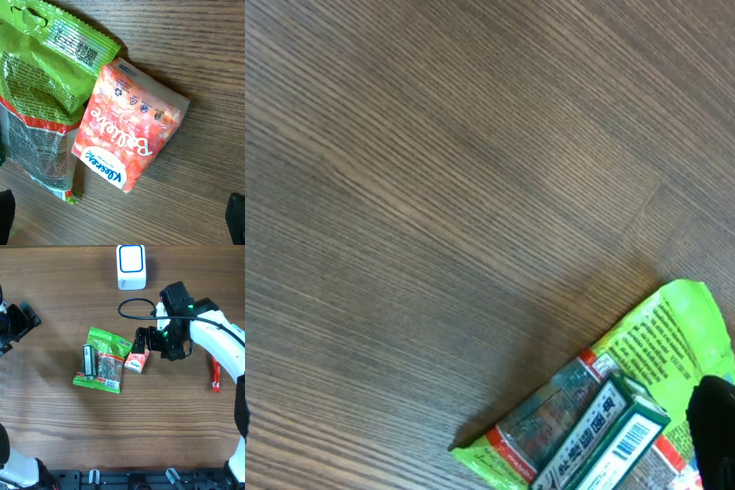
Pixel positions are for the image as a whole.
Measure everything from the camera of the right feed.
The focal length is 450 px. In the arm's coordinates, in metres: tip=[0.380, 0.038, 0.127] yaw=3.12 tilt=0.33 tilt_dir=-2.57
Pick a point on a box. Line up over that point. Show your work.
Box: pixel (607, 429)
Where the gripper would land: (392, 235)
Gap right in the image ~ 0.104 m
Gap up in the image ~ -0.100 m
Image right, in the arm's axes = (cos(yaw), sin(yaw)) = (cos(3.12), sin(3.12)) = (-1.000, 0.022)
Image up, in the arm's axes = (-sin(yaw), cos(yaw)) = (-0.022, -1.000)
Move = gap right * image right + gap up * image up = 0.104 * (-1.000, 0.022) + (-0.100) * (-0.022, -1.000) = (-0.102, 0.102) m
Target = tip + move = (0.380, 0.038) + (-0.102, 0.102) = (0.278, 0.140) m
Distance to move = sqrt((-0.102)**2 + 0.102**2) = 0.144 m
Lined up to begin with (within 0.02 m)? 0.144 >= 0.02, so no
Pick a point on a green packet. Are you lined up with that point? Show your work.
Green packet: pixel (669, 337)
Where the gripper would land: (392, 235)
Gap right in the image ~ 0.161 m
Gap up in the image ~ -0.068 m
Image right, in the arm's axes = (cos(yaw), sin(yaw)) = (cos(3.12), sin(3.12)) = (-1.000, 0.022)
Image up, in the arm's axes = (-sin(yaw), cos(yaw)) = (-0.022, -1.000)
Move = gap right * image right + gap up * image up = 0.161 * (-1.000, 0.022) + (-0.068) * (-0.022, -1.000) = (-0.160, 0.072) m
Target = tip + move = (0.380, 0.038) + (-0.160, 0.072) = (0.220, 0.110) m
Distance to move = sqrt((-0.160)**2 + 0.072**2) = 0.175 m
Lined up (within 0.02 m)? 0.175 >= 0.02, so no
